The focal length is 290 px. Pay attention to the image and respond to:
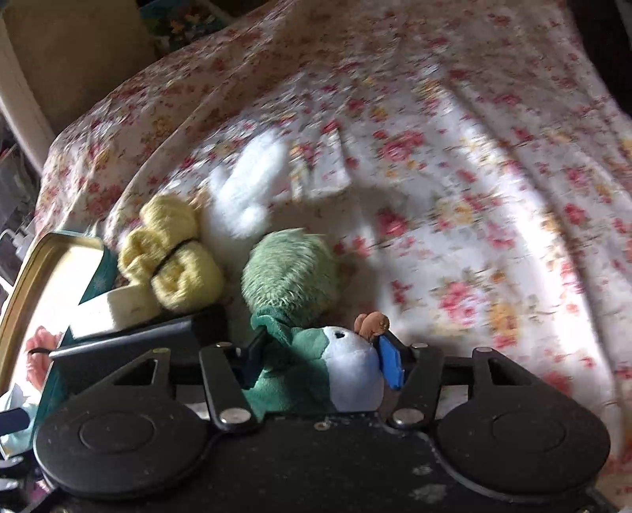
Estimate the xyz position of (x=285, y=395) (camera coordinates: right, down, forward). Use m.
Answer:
(-0.016, 0.055, 0.109)

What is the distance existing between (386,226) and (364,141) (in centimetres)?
10.4

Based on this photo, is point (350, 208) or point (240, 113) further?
point (240, 113)

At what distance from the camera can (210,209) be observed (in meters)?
0.22

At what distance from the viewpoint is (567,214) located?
180mm

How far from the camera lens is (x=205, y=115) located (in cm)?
35.1

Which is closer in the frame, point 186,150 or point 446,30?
point 186,150

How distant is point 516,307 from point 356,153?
190mm

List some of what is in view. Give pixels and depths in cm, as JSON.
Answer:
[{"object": "floral cloth", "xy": [474, 197], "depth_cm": 21.1}]

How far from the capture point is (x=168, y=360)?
0.254ft

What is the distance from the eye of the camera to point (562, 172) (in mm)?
204

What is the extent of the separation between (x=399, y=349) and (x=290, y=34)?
560mm

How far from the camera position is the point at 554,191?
19.5cm

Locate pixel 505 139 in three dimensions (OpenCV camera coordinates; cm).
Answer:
(18.5, -12.2, 24.1)

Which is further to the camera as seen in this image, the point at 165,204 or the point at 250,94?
the point at 250,94

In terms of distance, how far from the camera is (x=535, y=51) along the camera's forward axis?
14.09 inches

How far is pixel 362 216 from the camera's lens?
0.737 ft

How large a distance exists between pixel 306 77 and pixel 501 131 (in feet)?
0.96
